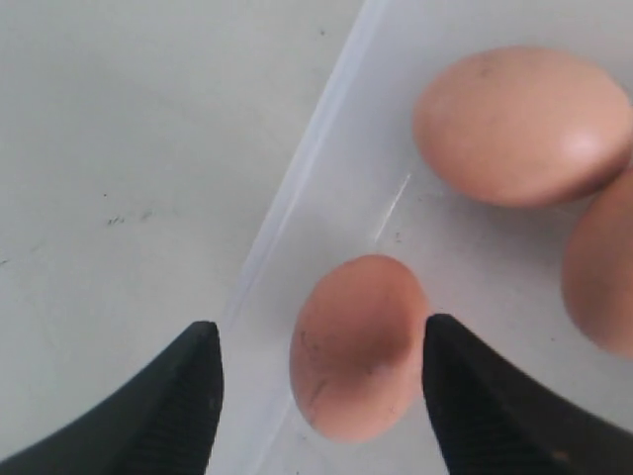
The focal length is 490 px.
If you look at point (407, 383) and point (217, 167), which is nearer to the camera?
point (407, 383)

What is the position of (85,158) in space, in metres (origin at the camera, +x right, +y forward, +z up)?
(-0.135, 0.289, 0.035)

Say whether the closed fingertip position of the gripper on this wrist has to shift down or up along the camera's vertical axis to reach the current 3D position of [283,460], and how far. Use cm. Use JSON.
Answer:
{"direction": "down", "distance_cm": 6.4}

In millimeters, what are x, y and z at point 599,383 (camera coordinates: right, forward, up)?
(83, 144, -48)

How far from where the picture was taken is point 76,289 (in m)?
0.280

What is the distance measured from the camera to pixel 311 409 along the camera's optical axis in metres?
0.141

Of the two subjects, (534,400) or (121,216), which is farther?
(121,216)

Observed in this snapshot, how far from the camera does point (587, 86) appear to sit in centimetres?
11.6

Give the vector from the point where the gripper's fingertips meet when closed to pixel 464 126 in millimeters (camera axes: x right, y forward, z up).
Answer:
(36, 4, 57)

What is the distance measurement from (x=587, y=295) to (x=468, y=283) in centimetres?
5.8

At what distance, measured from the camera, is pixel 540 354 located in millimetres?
152

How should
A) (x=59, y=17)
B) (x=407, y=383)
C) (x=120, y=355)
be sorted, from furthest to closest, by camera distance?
1. (x=59, y=17)
2. (x=120, y=355)
3. (x=407, y=383)

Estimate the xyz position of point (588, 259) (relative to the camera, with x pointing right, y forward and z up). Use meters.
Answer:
(0.061, 0.109, -0.009)

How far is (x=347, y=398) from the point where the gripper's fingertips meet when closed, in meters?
0.022

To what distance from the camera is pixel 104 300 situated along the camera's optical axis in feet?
0.876

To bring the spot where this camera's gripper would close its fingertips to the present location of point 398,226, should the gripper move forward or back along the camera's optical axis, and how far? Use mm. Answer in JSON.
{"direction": "forward", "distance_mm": 61}

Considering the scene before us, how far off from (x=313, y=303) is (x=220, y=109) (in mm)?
125

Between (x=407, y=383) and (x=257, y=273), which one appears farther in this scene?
(x=257, y=273)

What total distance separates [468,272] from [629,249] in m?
0.065

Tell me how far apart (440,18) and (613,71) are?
62mm

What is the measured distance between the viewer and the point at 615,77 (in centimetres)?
14.9

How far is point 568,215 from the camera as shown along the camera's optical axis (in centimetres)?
15.2

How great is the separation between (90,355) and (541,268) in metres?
0.233

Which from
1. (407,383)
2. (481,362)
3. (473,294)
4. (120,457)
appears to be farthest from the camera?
(473,294)

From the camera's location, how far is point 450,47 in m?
0.178

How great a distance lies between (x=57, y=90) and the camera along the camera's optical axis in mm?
311

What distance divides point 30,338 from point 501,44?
30.3 centimetres
